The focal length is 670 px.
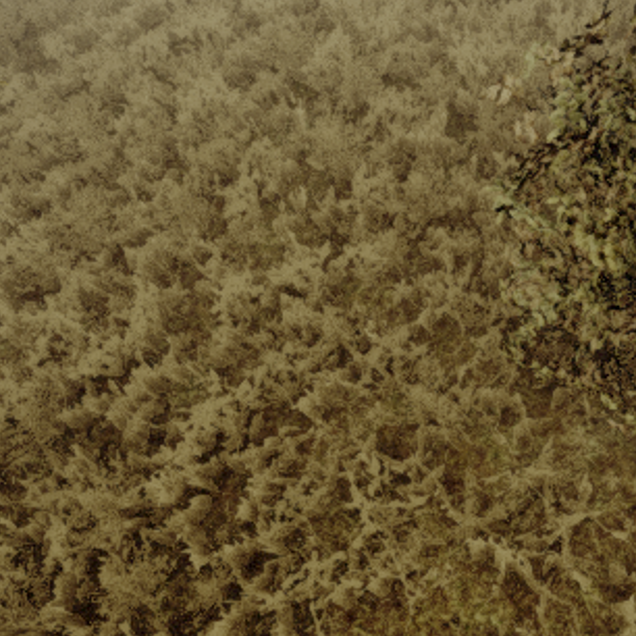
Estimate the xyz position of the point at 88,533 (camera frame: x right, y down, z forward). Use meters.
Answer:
(-1.55, 1.45, 5.09)

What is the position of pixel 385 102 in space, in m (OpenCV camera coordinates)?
(0.65, -2.03, 5.99)

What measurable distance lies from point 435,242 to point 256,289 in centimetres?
158

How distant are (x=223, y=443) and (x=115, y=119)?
12.6ft

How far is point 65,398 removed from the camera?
5792 millimetres

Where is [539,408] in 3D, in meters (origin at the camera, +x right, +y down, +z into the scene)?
(1.69, 0.66, 4.96)

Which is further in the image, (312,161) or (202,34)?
(202,34)

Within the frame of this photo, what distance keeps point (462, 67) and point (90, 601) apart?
5439mm

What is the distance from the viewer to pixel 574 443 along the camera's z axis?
4.79 m

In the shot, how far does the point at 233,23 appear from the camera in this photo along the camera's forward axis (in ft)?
23.6

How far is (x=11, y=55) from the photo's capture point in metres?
8.48

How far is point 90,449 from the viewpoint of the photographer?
232 inches

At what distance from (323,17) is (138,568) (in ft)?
19.2

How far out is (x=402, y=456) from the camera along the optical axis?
5.12m

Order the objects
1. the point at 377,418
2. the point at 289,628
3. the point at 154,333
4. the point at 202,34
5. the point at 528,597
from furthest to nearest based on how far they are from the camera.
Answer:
the point at 202,34 → the point at 154,333 → the point at 377,418 → the point at 289,628 → the point at 528,597

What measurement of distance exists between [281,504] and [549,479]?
6.04 feet

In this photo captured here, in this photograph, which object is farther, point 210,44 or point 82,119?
point 210,44

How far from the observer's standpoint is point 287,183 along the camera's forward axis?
656cm

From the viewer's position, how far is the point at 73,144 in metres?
7.40

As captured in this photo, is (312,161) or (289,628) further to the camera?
(312,161)

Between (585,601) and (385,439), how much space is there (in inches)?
68.2

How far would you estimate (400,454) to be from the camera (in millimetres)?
5126

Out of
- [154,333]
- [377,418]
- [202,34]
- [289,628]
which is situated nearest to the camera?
[289,628]
